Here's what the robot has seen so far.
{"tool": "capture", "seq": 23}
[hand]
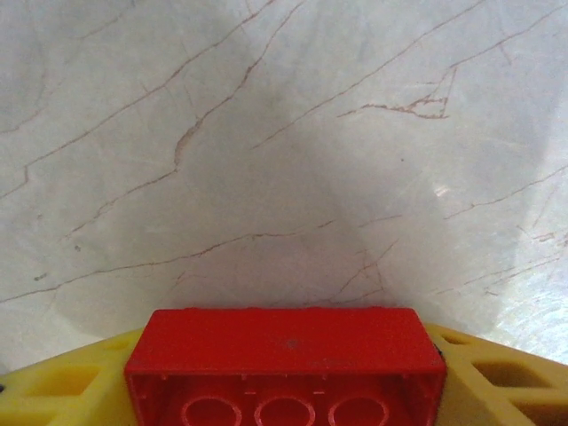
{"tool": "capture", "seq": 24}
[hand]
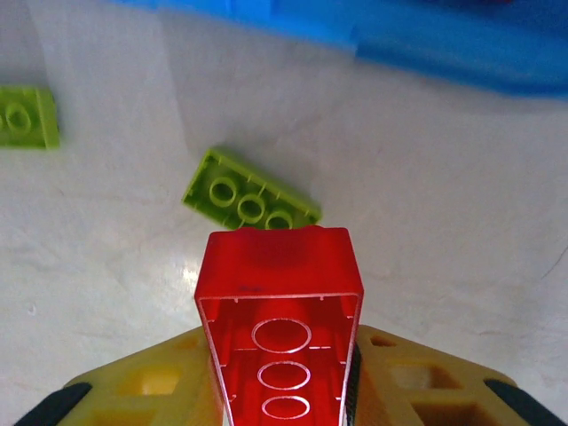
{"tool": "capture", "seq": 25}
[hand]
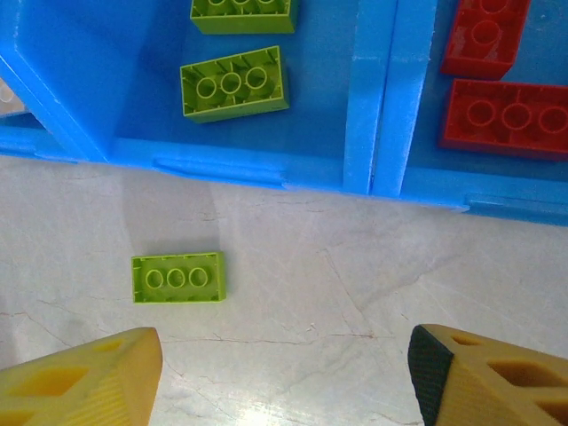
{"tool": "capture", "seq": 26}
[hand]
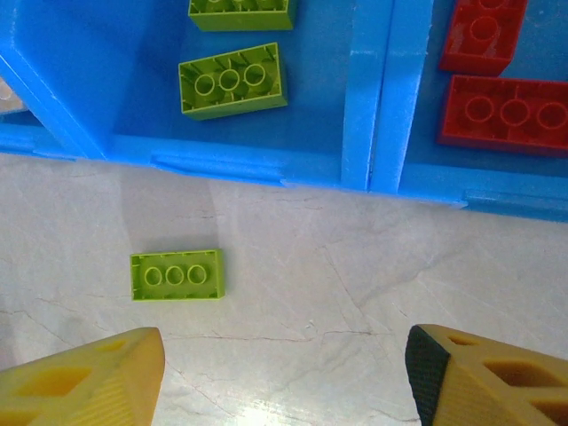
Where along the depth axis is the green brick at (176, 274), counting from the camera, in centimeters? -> 23.1
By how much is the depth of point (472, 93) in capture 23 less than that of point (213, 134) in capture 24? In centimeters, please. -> 11.2
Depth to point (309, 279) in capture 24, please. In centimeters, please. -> 6.6
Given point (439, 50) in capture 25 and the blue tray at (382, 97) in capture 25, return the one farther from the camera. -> point (439, 50) in capture 25
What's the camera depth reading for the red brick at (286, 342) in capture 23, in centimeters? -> 7.2
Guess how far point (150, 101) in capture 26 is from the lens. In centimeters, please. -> 21.8
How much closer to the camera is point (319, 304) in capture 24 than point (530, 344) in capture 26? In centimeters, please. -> 12.0
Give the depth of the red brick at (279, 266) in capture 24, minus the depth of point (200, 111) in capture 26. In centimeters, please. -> -14.5
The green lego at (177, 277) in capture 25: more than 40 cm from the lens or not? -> No.
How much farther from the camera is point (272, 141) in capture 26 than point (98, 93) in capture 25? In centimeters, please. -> 4.4
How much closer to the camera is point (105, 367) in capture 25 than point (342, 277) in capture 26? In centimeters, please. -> 14.5
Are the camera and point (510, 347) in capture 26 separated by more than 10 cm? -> No.
